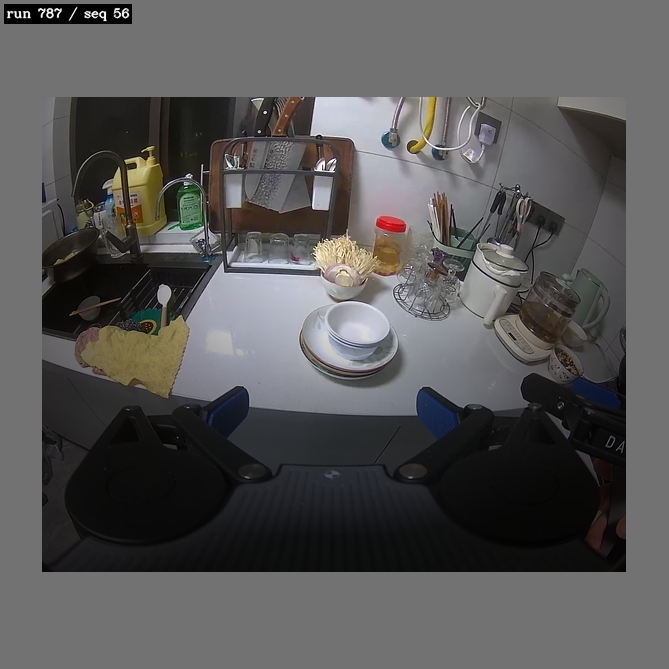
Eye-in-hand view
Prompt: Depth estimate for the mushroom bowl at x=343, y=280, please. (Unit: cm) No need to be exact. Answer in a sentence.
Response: The mushroom bowl at x=343, y=280 sits about 63 cm away.

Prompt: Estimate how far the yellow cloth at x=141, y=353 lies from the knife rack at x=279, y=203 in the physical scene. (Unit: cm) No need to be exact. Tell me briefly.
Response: Best guess: 49 cm.

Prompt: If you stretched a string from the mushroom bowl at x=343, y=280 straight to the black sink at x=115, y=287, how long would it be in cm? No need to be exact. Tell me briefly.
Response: Around 85 cm.

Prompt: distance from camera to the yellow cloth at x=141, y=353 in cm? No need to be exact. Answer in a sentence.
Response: It's 46 cm away.

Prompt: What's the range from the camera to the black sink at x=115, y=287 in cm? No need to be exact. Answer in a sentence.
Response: Its depth is about 78 cm.

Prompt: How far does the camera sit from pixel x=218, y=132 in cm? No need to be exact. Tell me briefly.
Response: Depth: 74 cm.

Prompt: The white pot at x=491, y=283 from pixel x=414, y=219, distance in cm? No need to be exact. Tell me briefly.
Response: Around 33 cm, point to point.

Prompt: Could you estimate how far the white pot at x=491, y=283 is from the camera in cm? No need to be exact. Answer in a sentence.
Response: I'd say 67 cm.

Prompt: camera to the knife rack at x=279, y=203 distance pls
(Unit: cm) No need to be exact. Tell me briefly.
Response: Somewhere near 65 cm.

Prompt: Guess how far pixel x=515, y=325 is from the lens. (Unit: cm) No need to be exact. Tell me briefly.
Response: Estimated at 68 cm.

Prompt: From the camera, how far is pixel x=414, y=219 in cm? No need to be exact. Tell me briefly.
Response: 83 cm.

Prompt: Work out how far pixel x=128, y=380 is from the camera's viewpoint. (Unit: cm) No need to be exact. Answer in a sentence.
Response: Its depth is about 40 cm.

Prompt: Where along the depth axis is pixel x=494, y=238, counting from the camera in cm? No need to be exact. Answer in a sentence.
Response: It's roughly 78 cm from the lens.

